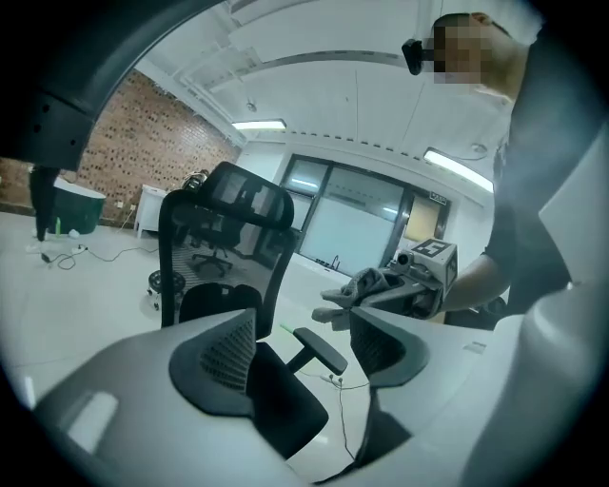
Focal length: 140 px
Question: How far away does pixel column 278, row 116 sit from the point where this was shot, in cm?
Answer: About 231.6 centimetres

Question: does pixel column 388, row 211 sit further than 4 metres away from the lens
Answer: No

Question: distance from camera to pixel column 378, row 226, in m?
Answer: About 2.594 metres

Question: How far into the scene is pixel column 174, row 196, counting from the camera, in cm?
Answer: About 33.5 centimetres

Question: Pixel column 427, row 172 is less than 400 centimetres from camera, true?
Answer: Yes

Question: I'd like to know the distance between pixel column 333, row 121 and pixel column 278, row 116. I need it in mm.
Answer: About 1131 millimetres

